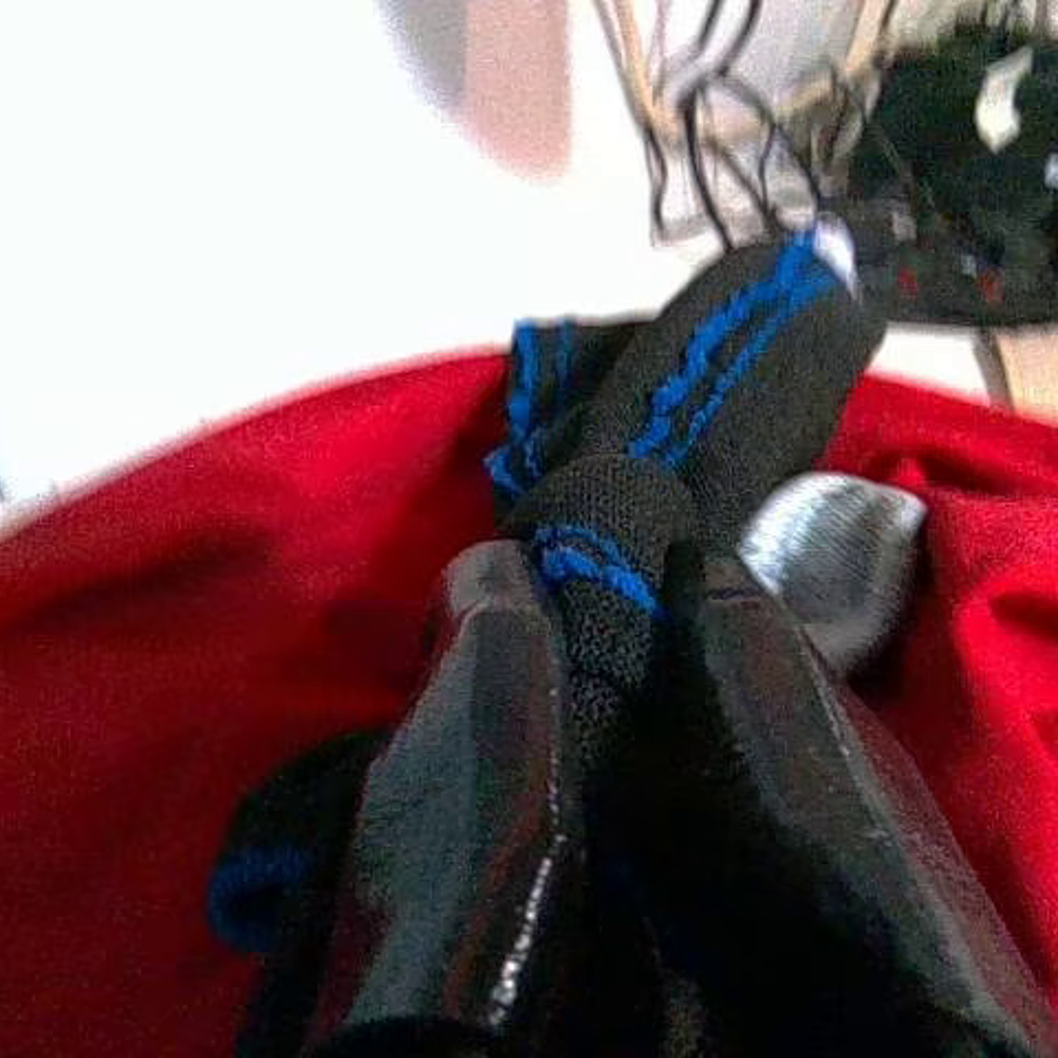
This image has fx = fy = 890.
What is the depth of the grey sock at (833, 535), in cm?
11.4
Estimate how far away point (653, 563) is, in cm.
8.5
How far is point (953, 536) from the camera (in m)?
0.099
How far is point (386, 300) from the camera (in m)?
0.361
